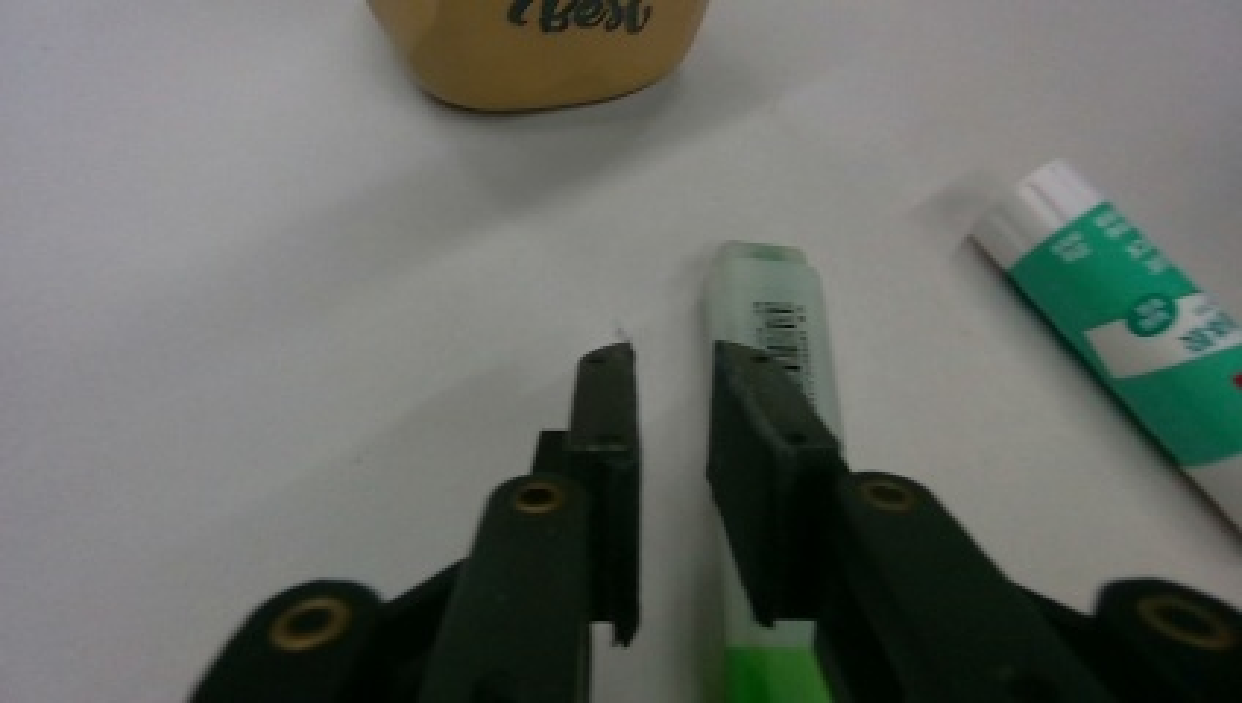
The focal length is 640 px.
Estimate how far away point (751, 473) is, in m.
0.081
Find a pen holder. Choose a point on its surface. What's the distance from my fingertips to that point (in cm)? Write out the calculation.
Where the fingertips would meet: pixel (674, 394), depth: about 11.4 cm
Pen holder: pixel (502, 54), depth: about 13.9 cm
Forward = object depth - fingertip depth = 13.9 - 11.4 = 2.5 cm
Right of the fingertips: about -3.6 cm
Down from the fingertips: about -7.3 cm
Distance = sqrt(forward^2 + right^2 + down^2) = sqrt(2.5^2 + (-3.6)^2 + (-7.3)^2) = 8.5 cm
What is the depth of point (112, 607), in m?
0.105
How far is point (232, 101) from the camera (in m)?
0.152
